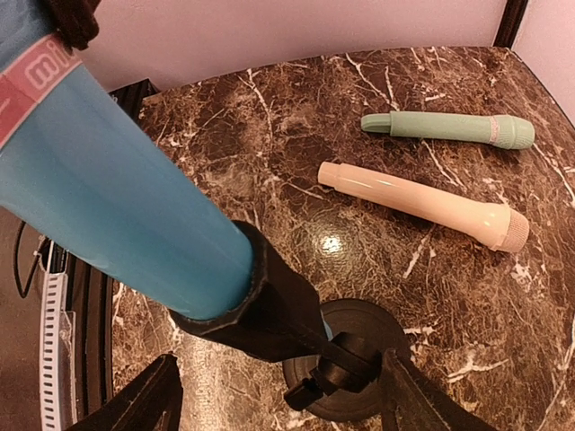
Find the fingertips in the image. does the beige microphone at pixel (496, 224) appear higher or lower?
In the image, the beige microphone at pixel (496, 224) appears higher than the fingertips.

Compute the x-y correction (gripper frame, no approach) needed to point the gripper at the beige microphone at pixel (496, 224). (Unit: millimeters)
Move the gripper 209mm right and 27mm down.

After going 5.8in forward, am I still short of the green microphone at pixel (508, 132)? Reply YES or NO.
YES

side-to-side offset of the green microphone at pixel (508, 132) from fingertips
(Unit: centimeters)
28.0cm right, approximately.

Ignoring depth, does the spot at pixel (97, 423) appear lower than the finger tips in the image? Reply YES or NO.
YES.

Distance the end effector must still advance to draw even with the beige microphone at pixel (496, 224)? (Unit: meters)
Approx. 0.158m.

